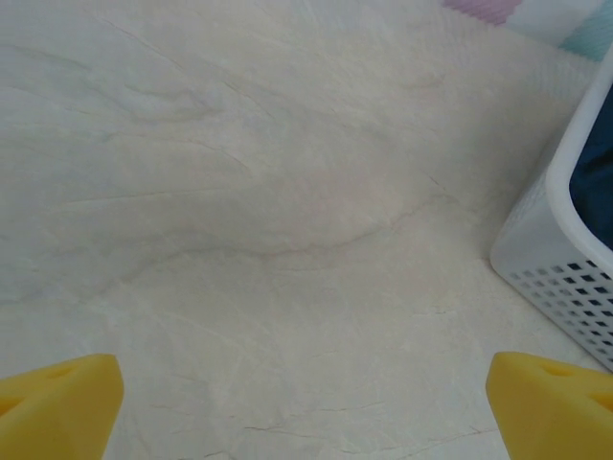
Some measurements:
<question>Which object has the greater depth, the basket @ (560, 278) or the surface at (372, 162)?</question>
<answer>surface at (372, 162)</answer>
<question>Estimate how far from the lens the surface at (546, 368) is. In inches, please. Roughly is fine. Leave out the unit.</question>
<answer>3</answer>
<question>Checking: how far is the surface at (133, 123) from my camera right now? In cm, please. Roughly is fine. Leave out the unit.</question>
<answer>27</answer>
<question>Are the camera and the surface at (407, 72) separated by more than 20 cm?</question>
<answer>yes</answer>
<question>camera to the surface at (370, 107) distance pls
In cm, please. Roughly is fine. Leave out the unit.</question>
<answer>34</answer>
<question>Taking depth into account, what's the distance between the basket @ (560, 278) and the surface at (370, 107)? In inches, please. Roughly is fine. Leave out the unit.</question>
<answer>8</answer>
